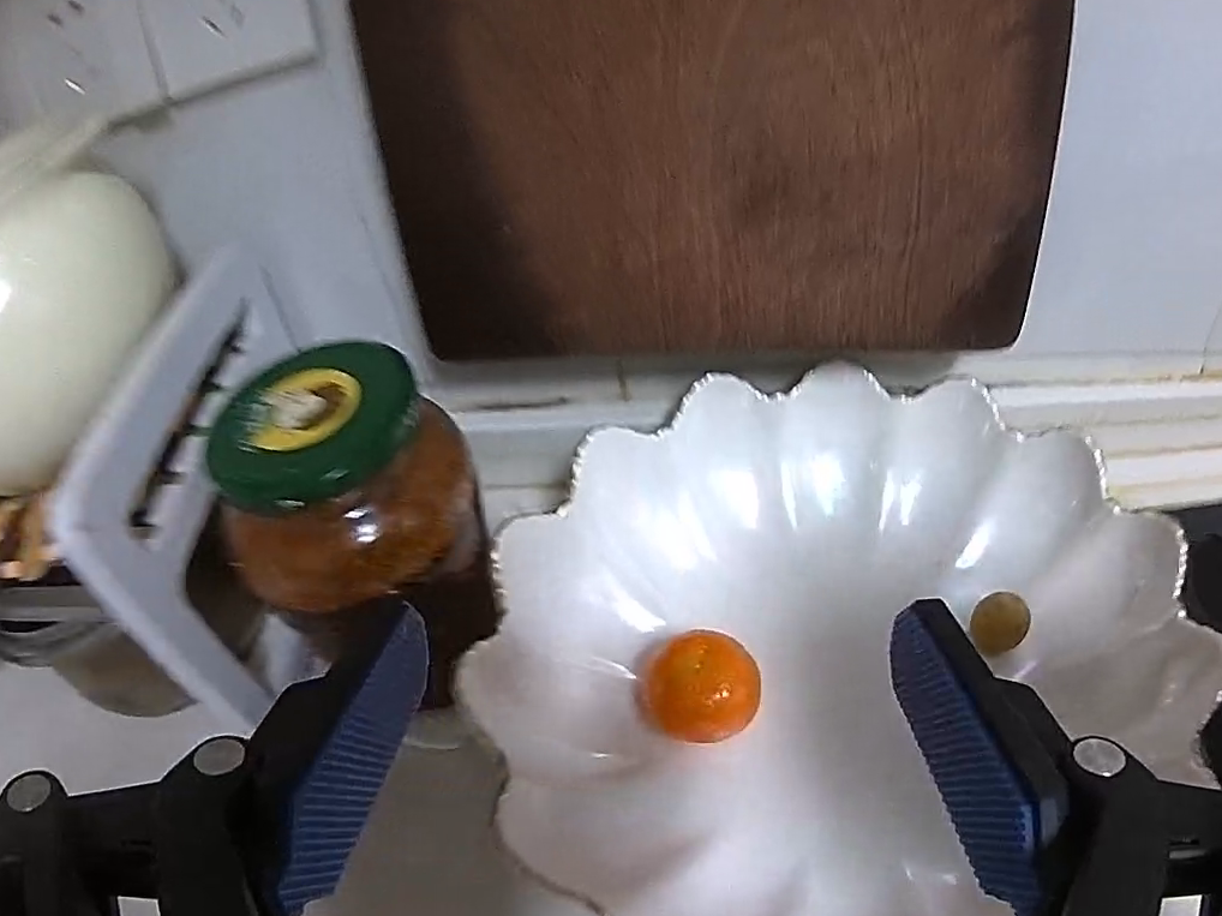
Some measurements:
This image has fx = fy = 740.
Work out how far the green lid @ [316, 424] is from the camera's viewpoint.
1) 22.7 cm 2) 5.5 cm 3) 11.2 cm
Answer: 1
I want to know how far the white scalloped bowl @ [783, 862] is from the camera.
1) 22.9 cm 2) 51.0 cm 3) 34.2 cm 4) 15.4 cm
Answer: 1
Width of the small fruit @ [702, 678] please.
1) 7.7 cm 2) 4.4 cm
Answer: 2
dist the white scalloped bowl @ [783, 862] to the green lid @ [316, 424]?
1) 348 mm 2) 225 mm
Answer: 2
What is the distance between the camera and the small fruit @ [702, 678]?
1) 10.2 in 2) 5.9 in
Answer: 1
